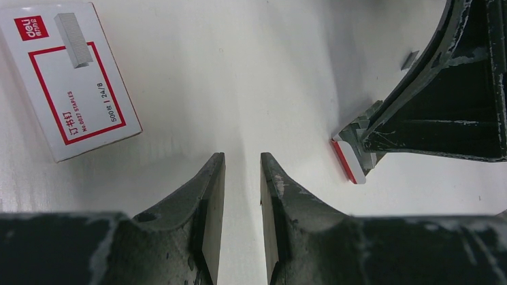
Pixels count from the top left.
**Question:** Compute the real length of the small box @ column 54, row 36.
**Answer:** ~6.7 centimetres

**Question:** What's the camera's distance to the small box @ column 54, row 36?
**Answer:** ~13.0 centimetres

